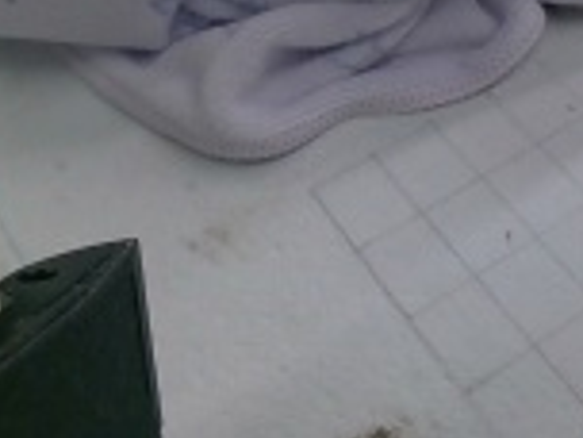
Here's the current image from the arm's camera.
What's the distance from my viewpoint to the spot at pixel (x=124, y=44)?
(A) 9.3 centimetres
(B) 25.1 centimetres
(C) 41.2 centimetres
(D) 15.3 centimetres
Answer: (B) 25.1 centimetres
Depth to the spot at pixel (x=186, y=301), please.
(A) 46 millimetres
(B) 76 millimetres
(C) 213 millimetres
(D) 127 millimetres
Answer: (C) 213 millimetres
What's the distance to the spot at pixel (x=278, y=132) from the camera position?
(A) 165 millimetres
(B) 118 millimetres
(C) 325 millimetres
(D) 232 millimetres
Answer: (D) 232 millimetres
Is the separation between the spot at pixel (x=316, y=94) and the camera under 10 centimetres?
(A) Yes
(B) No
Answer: (B) No
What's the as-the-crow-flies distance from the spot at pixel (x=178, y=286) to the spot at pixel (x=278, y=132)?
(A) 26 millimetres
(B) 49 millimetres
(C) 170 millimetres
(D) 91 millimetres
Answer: (B) 49 millimetres
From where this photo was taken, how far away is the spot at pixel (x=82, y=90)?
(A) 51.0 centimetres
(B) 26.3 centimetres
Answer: (B) 26.3 centimetres
